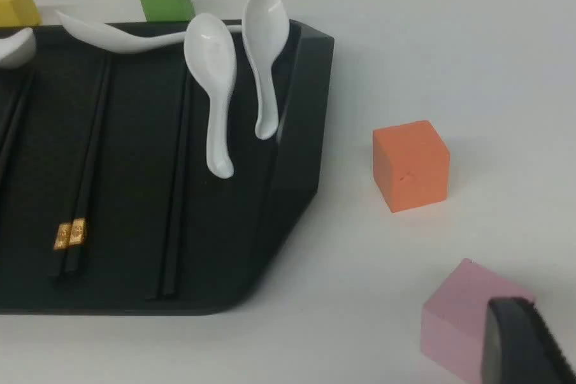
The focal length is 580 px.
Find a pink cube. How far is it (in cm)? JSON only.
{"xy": [462, 325], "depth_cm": 23.8}
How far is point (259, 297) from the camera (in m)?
0.302
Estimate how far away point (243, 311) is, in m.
0.295
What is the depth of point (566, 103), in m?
0.395
